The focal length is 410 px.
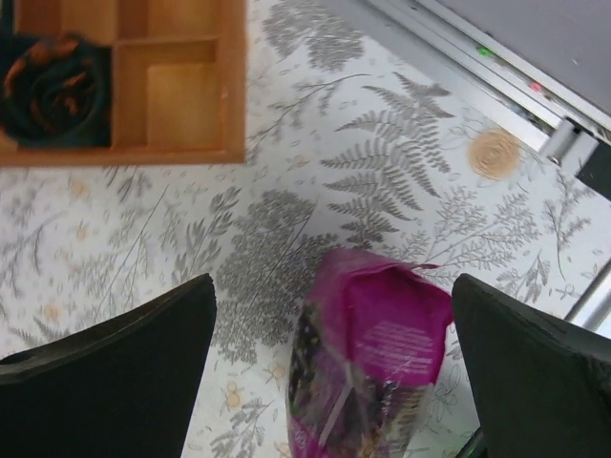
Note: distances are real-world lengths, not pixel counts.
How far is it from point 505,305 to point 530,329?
0.016 m

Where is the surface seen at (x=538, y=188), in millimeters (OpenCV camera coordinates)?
(187, -33, 317)

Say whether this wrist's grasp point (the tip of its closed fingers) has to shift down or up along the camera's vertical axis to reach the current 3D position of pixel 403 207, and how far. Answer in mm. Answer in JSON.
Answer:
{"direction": "up", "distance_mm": 38}

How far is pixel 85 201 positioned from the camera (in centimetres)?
38.6

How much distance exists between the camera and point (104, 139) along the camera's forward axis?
1.080 ft

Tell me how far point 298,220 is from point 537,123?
8.60 inches

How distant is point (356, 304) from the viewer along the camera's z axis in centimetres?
21.1

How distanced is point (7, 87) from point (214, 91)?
150 millimetres

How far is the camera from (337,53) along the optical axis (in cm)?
34.8

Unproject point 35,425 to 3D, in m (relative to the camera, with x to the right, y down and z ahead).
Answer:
(-0.040, 0.029, 0.064)

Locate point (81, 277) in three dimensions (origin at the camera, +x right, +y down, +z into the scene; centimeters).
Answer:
(-20.1, 4.4, 38.5)

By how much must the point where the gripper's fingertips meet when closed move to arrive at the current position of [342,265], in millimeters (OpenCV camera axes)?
(11, 1, 90)

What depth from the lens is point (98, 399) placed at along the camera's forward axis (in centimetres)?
7.9

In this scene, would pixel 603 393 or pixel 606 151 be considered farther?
pixel 606 151

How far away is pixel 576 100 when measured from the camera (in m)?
0.334

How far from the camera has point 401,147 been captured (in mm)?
337

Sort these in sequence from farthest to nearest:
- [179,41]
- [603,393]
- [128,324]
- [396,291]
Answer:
[179,41] > [396,291] > [128,324] > [603,393]

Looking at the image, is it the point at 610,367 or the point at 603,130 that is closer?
the point at 610,367

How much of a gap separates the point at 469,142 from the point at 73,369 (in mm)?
322

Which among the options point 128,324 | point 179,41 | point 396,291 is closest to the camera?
point 128,324

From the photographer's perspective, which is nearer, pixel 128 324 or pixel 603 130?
pixel 128 324

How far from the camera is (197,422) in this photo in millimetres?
363

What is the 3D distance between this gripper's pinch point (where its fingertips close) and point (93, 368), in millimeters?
86

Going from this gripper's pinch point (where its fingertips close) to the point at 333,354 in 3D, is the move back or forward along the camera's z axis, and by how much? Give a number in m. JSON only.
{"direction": "forward", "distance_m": 0.082}

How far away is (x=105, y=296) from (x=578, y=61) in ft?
1.466

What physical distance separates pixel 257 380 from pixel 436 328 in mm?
198

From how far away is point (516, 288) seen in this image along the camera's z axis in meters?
0.319
